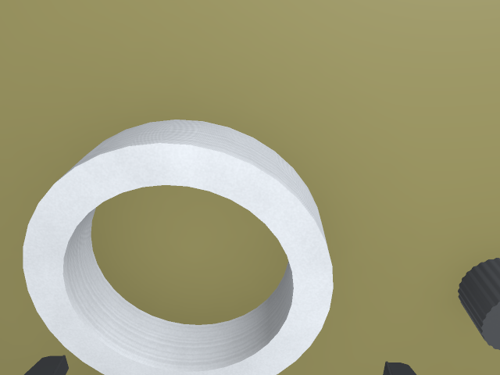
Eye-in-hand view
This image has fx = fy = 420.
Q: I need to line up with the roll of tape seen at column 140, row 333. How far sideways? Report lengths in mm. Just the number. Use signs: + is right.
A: -37
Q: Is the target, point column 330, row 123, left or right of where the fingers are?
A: right
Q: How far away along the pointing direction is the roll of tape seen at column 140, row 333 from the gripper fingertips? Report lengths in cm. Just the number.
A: 3.8
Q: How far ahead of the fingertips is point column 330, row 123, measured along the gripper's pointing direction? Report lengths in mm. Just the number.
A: 51
